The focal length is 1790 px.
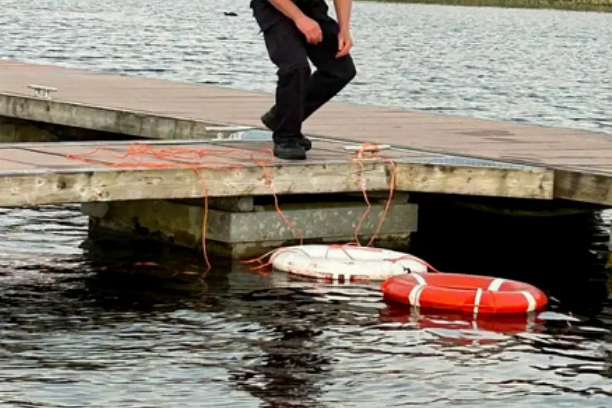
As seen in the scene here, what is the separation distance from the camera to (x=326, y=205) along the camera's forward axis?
13375mm

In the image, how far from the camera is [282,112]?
41.3 ft

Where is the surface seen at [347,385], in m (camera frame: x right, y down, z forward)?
(0.22, 0.97, 9.53)

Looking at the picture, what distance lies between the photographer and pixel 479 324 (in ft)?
36.8

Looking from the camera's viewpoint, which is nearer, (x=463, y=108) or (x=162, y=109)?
(x=162, y=109)

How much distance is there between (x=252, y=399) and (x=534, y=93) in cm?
2796

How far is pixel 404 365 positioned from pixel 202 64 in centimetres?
3474

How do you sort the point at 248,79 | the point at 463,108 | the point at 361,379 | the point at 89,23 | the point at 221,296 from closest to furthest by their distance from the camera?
1. the point at 361,379
2. the point at 221,296
3. the point at 463,108
4. the point at 248,79
5. the point at 89,23

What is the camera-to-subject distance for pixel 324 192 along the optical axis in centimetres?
1281

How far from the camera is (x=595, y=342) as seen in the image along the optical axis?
10.9m

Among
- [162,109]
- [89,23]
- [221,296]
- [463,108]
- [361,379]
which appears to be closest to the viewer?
[361,379]

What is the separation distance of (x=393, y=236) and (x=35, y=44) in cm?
3724

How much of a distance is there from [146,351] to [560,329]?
2701 millimetres

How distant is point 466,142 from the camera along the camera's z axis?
15055 millimetres

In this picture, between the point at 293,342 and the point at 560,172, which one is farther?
the point at 560,172

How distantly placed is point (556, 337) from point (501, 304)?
2.03ft

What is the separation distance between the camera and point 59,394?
9133 mm

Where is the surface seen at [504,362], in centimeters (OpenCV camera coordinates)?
(113, 91, 1019)

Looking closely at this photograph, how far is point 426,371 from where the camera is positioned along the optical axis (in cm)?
990

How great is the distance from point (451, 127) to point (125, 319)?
241 inches

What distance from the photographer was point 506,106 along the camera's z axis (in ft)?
106

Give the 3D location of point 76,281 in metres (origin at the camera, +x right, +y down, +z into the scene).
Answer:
(-1.58, 0.53, 12.30)

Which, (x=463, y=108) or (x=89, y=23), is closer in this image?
(x=463, y=108)
